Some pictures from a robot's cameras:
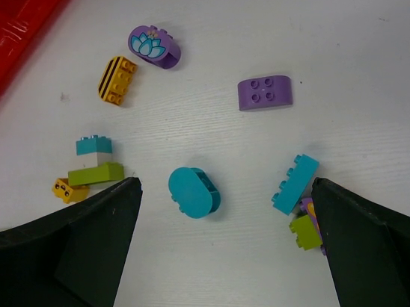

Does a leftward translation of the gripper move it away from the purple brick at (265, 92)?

yep

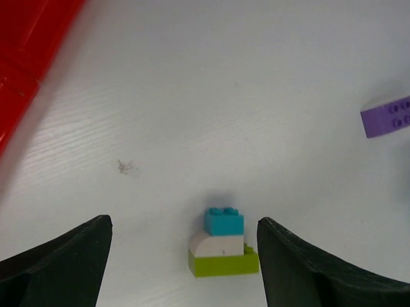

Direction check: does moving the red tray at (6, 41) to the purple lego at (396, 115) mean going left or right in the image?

right

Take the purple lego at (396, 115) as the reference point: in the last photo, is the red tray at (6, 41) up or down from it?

up

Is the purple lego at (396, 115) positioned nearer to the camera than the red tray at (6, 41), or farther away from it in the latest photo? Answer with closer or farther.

farther

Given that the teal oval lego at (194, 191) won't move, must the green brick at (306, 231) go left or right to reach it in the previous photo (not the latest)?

left

